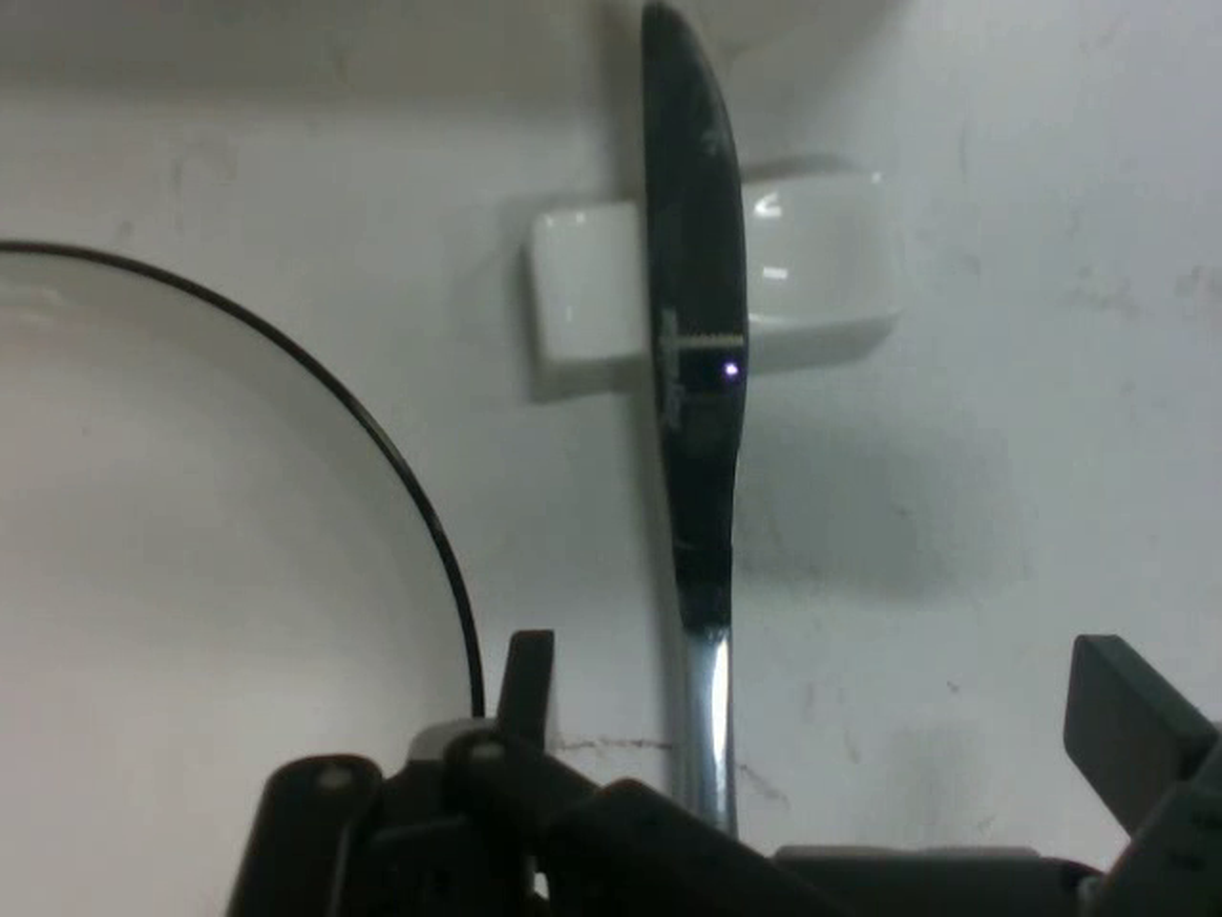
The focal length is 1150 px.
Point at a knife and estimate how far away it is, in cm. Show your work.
Location: (694, 182)
Edges: (657, 419), (741, 416)
Apparent span = √((741 − 657)² + (419 − 416)²) = 84 px
Real span ≈ 1.6 cm
Distance from the camera = focal length × real span / apparent span = 1150 × 1.6 / 84 = 21.9 cm
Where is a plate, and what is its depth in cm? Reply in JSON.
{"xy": [235, 597], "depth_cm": 23.6}
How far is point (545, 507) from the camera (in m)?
0.239
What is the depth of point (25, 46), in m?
0.244
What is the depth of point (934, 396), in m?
0.239
